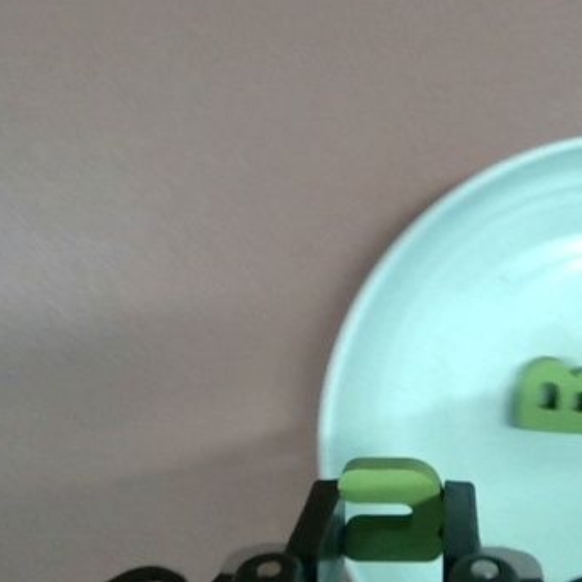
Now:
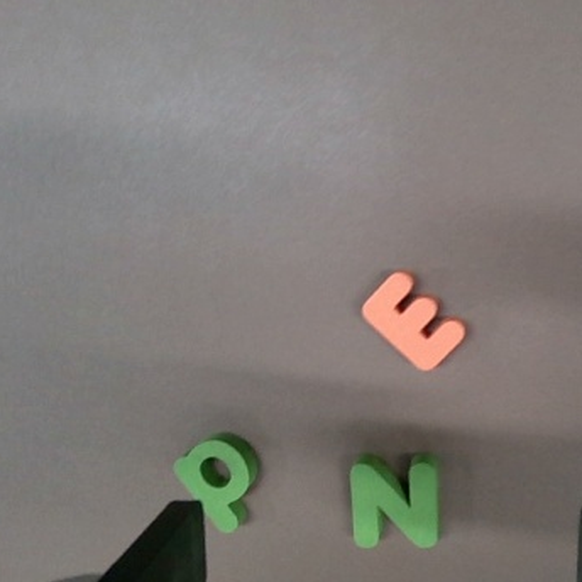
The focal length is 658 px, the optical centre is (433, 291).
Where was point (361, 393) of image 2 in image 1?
out of view
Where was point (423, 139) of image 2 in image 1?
out of view
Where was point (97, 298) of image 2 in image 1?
out of view
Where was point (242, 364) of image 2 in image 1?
out of view
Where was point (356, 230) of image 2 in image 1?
out of view
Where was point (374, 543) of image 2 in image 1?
out of view
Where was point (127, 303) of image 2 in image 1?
out of view
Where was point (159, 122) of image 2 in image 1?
out of view
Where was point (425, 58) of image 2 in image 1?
out of view
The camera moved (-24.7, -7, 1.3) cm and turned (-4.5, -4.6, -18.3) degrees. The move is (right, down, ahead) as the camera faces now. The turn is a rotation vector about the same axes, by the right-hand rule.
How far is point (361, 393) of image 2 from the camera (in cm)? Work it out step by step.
Same point in image 1: out of view, so can't triangulate
Depth ≈ 23.0 cm
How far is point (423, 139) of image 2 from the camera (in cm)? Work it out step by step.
Same point in image 1: out of view, so can't triangulate
Depth ≈ 21.5 cm
